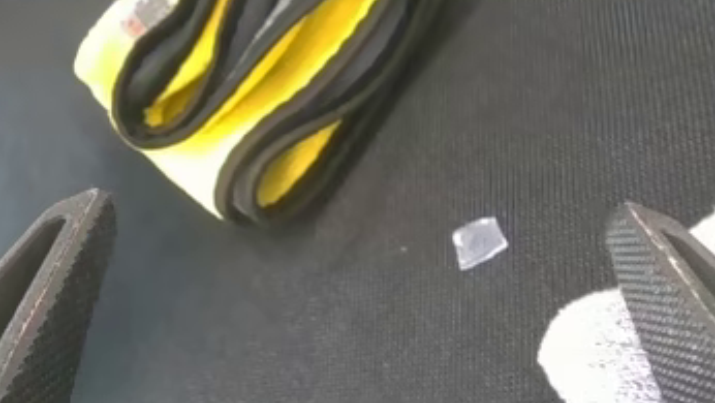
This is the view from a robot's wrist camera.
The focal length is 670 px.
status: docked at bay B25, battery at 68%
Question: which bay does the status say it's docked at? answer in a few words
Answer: bay B25

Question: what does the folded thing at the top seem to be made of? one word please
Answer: fabric

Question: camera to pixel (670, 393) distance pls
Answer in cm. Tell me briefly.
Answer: Estimated at 10.8 cm.

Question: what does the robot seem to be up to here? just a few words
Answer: maybe picking something up off the dark surface

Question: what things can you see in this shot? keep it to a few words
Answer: folded yellow and black cloth, small clear piece, white patch, two gripper fingers

